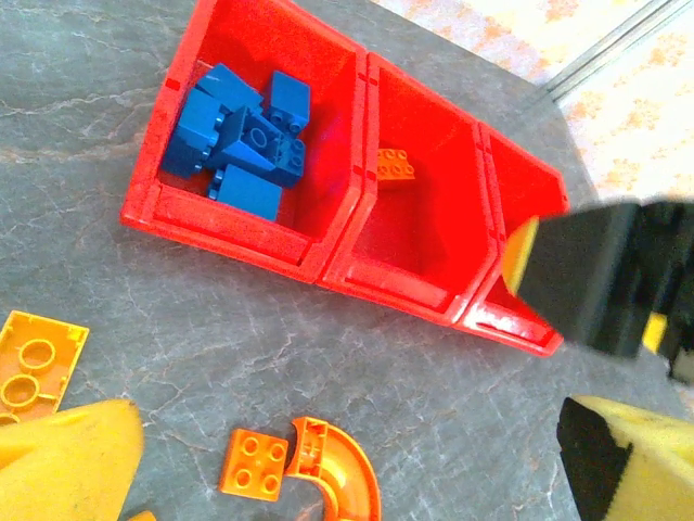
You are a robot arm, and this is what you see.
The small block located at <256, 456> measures 3cm across.
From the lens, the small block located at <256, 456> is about 23cm away.
